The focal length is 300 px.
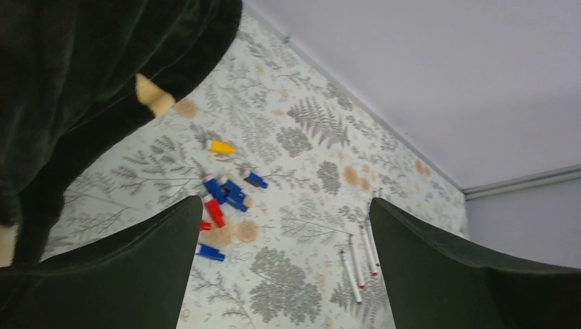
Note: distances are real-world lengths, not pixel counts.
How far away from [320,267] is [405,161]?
15.48 inches

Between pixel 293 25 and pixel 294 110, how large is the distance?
0.166 m

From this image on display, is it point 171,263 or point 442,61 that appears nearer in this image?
point 171,263

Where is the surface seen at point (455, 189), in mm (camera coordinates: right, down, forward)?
(481, 64, 863)

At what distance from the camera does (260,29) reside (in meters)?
0.512

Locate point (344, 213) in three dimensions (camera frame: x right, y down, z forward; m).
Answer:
(0.092, 0.080, 0.512)

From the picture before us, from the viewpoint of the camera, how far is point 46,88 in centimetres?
17.3

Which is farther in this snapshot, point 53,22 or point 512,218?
point 512,218

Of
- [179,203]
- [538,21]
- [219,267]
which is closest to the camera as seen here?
[179,203]

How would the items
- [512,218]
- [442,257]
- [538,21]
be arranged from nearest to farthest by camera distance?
[442,257], [538,21], [512,218]

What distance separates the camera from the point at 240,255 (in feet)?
1.194

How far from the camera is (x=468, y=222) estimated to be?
2.844ft

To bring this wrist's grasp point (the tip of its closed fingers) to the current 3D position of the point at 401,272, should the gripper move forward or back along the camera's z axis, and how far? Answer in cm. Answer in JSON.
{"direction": "back", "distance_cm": 4.0}

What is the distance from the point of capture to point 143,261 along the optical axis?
0.090 meters

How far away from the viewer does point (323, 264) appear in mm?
446

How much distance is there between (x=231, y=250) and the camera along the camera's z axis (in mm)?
358

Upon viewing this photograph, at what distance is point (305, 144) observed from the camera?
49.9cm

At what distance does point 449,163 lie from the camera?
0.826m

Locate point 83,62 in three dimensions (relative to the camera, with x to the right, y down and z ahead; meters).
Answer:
(-0.153, -0.077, 0.214)

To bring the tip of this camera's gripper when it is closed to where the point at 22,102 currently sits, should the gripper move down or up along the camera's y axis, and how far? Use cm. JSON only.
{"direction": "up", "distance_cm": 5.5}

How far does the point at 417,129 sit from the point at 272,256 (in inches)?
20.56

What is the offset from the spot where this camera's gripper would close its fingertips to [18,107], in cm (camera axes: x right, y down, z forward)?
(-15.0, -5.2, 1.2)

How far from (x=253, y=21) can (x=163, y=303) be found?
0.504 metres

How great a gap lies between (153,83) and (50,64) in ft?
0.580

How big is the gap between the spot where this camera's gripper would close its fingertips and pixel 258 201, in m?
0.261

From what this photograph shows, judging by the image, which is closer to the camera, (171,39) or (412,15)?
(171,39)

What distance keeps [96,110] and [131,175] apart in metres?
0.072
